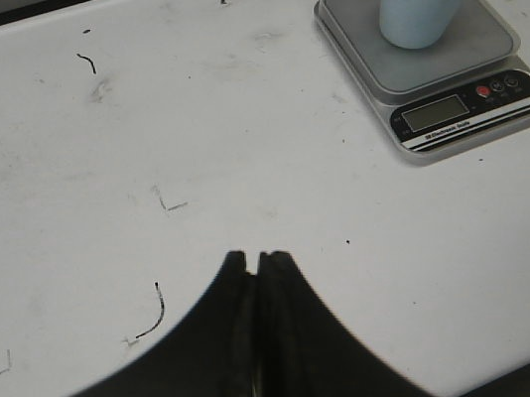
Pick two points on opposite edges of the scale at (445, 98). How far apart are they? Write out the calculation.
Actual size ≈ 14.9 cm
Edge pixels: (366, 97), (497, 13)
Apparent size = √((497 - 366)² + (97 - 13)²) = 156 px
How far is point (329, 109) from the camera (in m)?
0.451
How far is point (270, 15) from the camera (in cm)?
51.6
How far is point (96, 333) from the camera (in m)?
0.355
